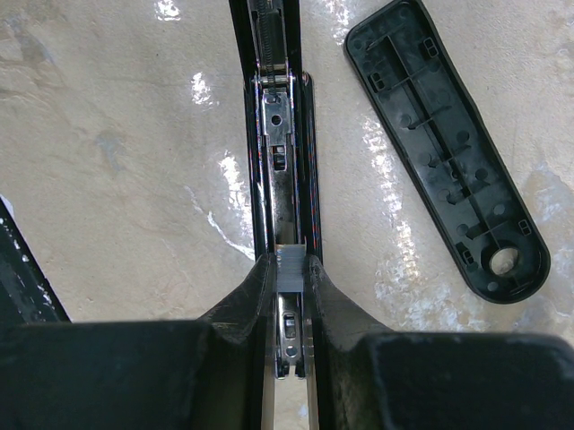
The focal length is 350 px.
camera proximity the point at (238,23) vs the point at (204,286)	the point at (238,23)
viewer distance to the point at (480,263)	181mm
the point at (358,82) range from camera	164mm
the point at (18,210) depth	188mm
the point at (480,263) / the point at (18,210) distance	247mm
the point at (163,117) distance from viewpoint	173mm
